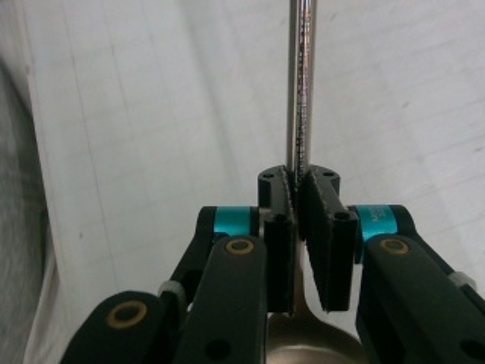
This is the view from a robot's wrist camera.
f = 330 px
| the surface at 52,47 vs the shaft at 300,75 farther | the surface at 52,47 |
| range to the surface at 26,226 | 234 mm |
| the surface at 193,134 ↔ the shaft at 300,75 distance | 100 mm |
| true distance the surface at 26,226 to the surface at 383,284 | 247 mm |
